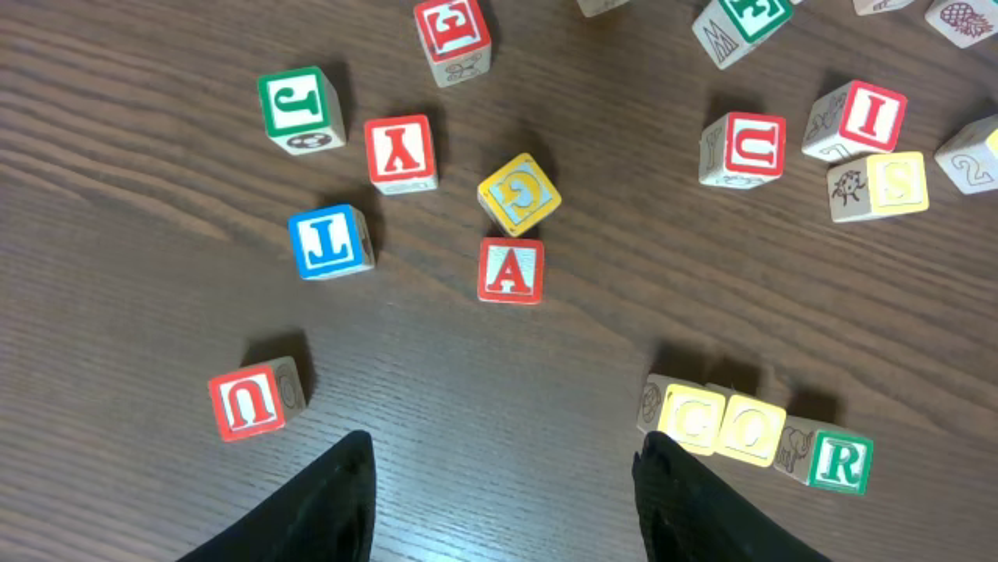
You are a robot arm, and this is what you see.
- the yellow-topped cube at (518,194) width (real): 31 millimeters
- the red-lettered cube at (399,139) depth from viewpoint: 238 millimeters
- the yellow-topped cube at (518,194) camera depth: 241 millimeters
